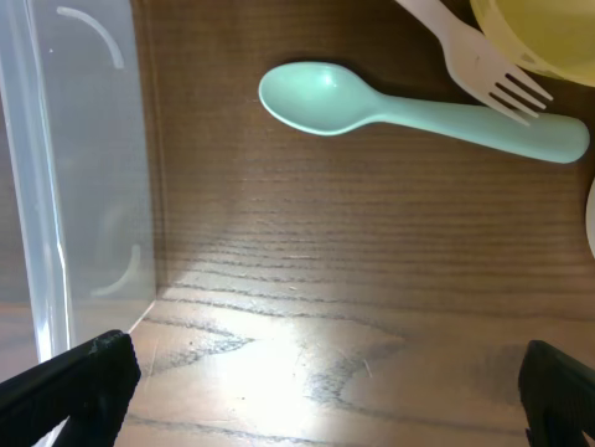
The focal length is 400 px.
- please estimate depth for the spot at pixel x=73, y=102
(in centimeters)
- 21 cm
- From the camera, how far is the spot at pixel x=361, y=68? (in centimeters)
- 19 cm
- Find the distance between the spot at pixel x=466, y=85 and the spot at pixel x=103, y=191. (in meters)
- 0.19 m
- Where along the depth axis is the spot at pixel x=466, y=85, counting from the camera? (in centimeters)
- 19 cm
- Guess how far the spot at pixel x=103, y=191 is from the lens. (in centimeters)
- 22 cm
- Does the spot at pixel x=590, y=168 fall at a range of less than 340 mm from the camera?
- Yes
